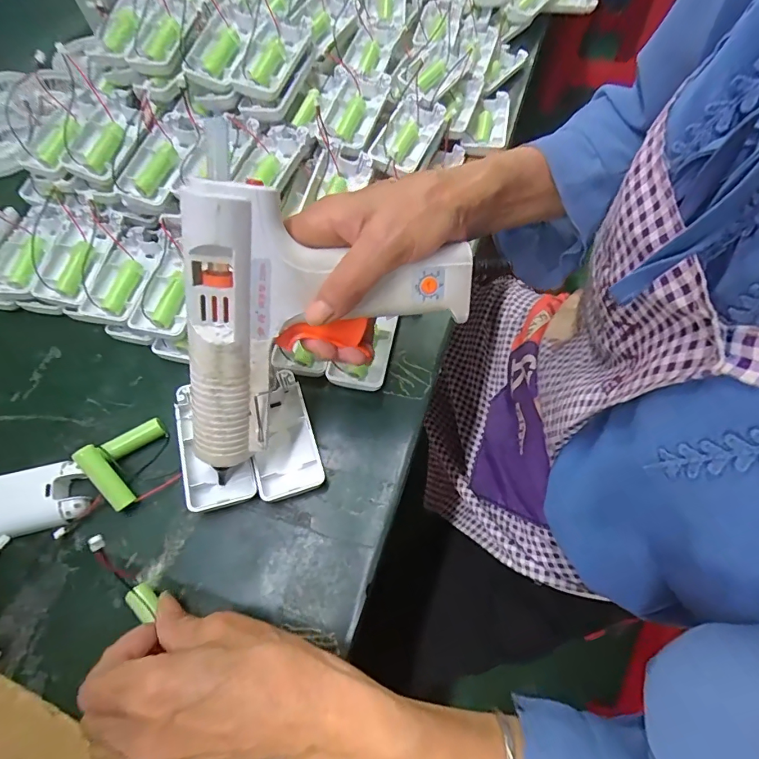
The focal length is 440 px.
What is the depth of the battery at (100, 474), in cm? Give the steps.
Opposite edges: (81, 448), (129, 506)
Actual size ≈ 5.2 cm
Size in the image = sqrt((129 - 81)^2 + (506 - 448)^2) = 75 px
Depth = focal length * actual size / size in the image = 440 * 5.2 / 75 = 30.5 cm
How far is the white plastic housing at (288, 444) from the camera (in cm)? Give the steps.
Opposite edges: (279, 371), (313, 489)
Actual size ≈ 9.1 cm
Size in the image = sqrt((313 - 279)^2 + (489 - 371)^2) = 123 px
Depth = focal length * actual size / size in the image = 440 * 9.1 / 123 = 32.6 cm
